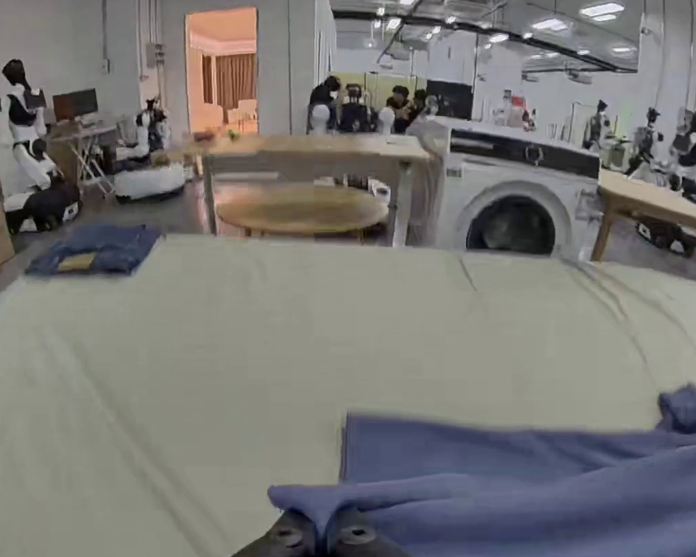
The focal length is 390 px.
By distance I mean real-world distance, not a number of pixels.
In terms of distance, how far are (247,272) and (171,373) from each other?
12.55 inches

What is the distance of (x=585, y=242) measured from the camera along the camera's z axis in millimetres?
1343

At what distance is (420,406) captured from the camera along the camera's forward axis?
435mm

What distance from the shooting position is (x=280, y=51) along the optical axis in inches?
208.48

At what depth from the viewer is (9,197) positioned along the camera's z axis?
2503 mm

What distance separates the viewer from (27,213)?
2515 mm

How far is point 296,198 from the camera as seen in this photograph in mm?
1792

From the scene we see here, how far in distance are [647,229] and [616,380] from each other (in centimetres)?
420.2

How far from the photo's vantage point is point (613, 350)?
1.868 feet

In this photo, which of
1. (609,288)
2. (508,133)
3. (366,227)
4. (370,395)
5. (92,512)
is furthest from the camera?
(366,227)

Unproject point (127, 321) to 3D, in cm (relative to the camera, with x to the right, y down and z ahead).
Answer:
(-34.3, 5.8, 54.3)

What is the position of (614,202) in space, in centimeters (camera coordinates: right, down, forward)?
(100.1, -31.5, 125.8)

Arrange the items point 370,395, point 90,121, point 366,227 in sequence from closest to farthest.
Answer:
point 370,395, point 366,227, point 90,121

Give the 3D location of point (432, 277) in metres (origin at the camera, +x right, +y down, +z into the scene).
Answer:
(0.168, -0.004, 0.769)

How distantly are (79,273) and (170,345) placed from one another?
1.224ft

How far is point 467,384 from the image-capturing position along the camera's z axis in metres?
0.48

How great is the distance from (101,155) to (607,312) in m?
4.11

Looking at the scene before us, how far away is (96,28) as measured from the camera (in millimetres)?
4186

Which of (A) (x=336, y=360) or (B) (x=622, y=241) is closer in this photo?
(A) (x=336, y=360)

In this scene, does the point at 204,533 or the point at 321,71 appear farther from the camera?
the point at 321,71

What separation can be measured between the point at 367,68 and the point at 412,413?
793.5 centimetres

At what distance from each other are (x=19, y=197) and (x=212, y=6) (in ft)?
13.98

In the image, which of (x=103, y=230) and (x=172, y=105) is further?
(x=172, y=105)
